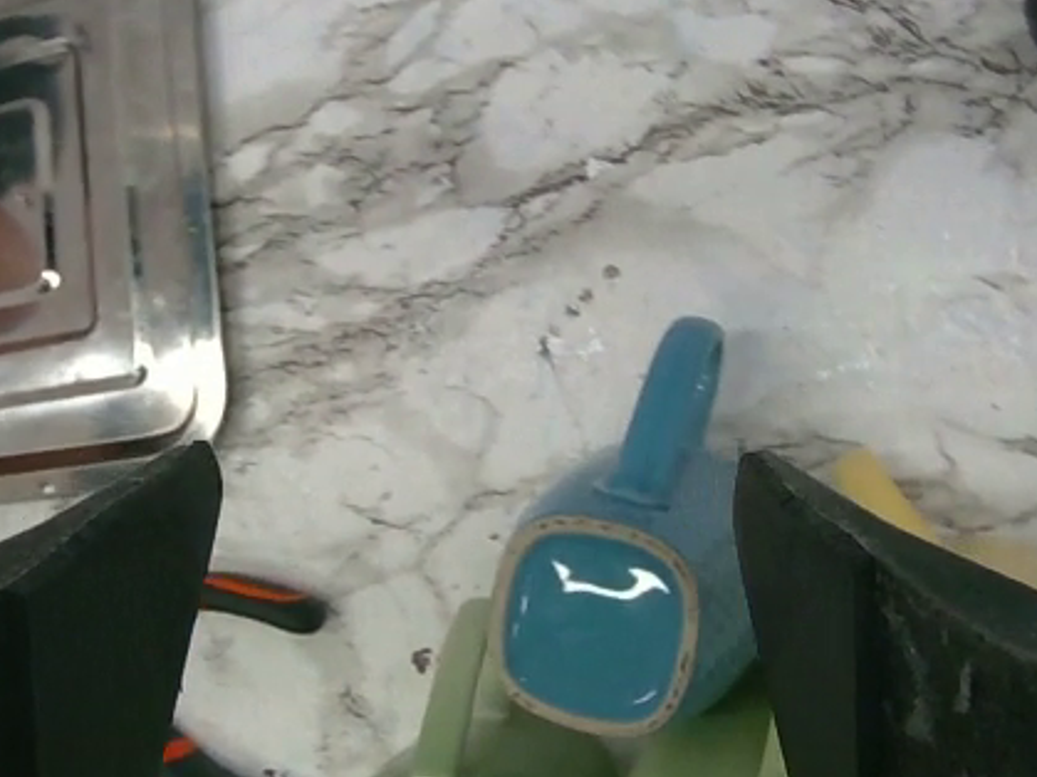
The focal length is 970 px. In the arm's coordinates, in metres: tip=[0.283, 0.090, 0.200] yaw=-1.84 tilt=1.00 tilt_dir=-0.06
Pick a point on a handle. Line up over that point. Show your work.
Handle: pixel (674, 409)
Going straight down, the gripper lands at: (615, 459)
Offset right in the image ~ 0.014 m
Offset up in the image ~ 0.012 m
Image right, in the arm's axes = (cos(yaw), sin(yaw)) = (cos(-1.84), sin(-1.84)) = (-0.266, -0.964)
Image up, in the arm's axes = (-sin(yaw), cos(yaw)) = (0.964, -0.266)
Move = offset right * image right + offset up * image up = 0.014 * (-0.266, -0.964) + 0.012 * (0.964, -0.266) = (0.008, -0.017) m
Target = tip + move = (0.283, 0.090) + (0.008, -0.017) = (0.291, 0.073) m
Distance to move = sqrt(0.008**2 + (-0.017)**2) = 0.019 m
Lined up before the move (within 0.02 m)? 0.019 < 0.02, so yes
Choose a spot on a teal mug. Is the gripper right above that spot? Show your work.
Teal mug: pixel (624, 637)
Going straight down, the gripper lands at: (615, 459)
Offset right in the image ~ 0.005 m
Offset up in the image ~ -0.041 m
Image right, in the arm's axes = (cos(yaw), sin(yaw)) = (cos(-1.84), sin(-1.84)) = (-0.266, -0.964)
Image up, in the arm's axes = (-sin(yaw), cos(yaw)) = (0.964, -0.266)
Move = offset right * image right + offset up * image up = 0.005 * (-0.266, -0.964) + (-0.041) * (0.964, -0.266) = (-0.041, 0.006) m
Target = tip + move = (0.283, 0.090) + (-0.041, 0.006) = (0.242, 0.096) m
Distance to move = sqrt((-0.041)**2 + 0.006**2) = 0.041 m
Lined up (within 0.02 m)? 0.041 >= 0.02, so no
